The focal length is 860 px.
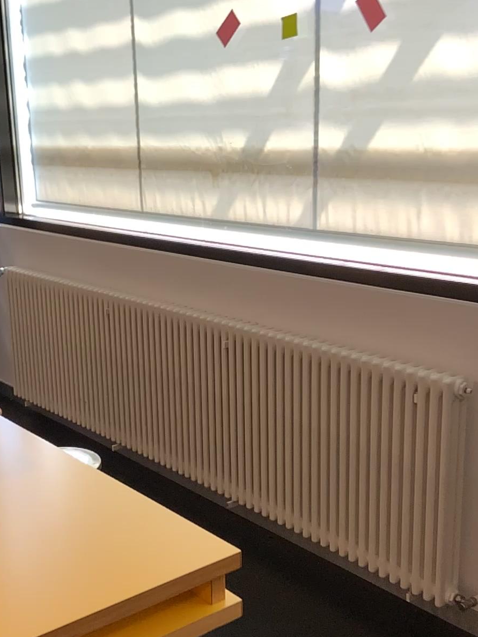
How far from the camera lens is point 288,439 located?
10.3 ft

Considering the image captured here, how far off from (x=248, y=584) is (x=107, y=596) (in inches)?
71.2

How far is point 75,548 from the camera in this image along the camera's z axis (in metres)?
1.45

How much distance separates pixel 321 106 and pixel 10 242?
86.0 inches

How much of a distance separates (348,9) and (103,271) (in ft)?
5.77

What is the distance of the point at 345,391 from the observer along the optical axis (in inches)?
114

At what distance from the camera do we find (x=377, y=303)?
284 centimetres

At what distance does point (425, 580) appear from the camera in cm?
276

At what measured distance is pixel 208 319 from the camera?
3430 millimetres

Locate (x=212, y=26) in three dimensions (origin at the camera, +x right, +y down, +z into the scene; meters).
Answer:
(-0.11, -1.15, 3.41)

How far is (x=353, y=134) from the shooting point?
10.1 ft

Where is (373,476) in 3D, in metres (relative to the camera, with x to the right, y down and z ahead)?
(0.44, 0.52, 2.84)

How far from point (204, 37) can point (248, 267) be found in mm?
941

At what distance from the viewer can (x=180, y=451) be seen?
12.2 ft

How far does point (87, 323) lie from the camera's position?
4129mm

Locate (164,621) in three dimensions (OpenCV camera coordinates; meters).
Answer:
(-0.12, 0.49, 1.37)
